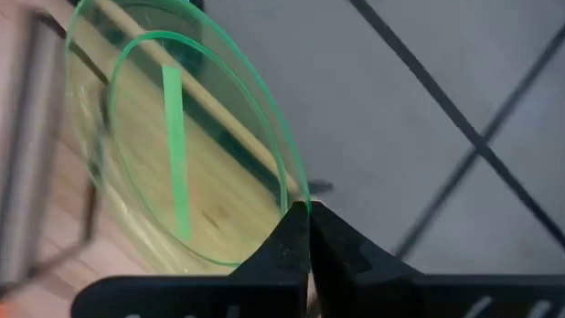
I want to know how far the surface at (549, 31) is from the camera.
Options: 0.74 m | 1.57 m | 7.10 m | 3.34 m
1.57 m
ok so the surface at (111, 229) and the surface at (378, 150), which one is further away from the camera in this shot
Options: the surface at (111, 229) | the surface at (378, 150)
the surface at (378, 150)
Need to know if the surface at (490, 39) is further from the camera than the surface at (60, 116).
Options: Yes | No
Yes
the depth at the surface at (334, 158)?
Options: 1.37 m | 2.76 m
1.37 m
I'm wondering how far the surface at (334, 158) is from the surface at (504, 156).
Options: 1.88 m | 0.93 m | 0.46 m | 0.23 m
0.93 m
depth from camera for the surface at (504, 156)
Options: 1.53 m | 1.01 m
1.53 m
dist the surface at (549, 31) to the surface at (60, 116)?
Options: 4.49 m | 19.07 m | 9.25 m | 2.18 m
2.18 m
